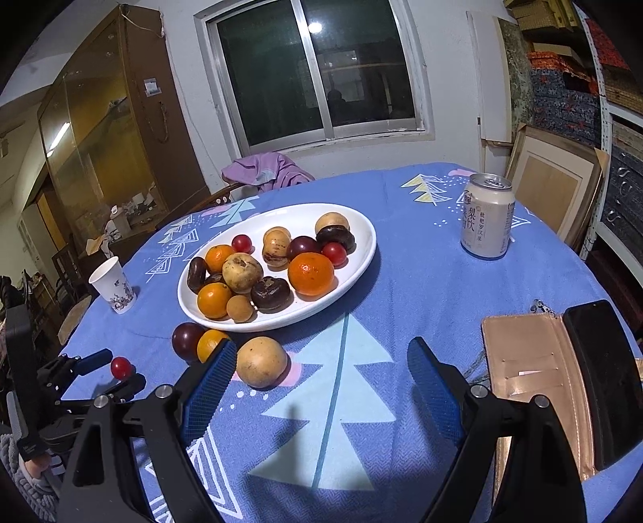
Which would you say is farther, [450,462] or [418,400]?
[418,400]

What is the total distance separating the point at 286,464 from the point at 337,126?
1481 millimetres

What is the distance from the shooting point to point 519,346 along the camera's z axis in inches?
5.90

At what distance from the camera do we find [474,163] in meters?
1.134

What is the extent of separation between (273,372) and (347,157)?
1295 mm

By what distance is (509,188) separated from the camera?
0.654ft

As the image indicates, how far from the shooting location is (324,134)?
127.2 centimetres

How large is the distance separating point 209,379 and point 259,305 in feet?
0.519

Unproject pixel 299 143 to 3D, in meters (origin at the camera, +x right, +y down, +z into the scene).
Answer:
(-0.139, -0.782, 1.329)

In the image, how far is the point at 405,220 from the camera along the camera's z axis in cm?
35.2

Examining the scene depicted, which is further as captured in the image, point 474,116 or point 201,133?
point 201,133

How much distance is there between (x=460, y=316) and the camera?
0.200 meters

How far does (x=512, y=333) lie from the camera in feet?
0.531

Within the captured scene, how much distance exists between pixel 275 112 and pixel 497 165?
4.466 feet

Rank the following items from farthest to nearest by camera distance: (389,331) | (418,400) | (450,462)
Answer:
(389,331) → (418,400) → (450,462)

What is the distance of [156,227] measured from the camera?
3.131 feet

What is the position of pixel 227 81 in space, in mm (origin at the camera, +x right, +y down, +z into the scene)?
(-579, -1165, 1077)
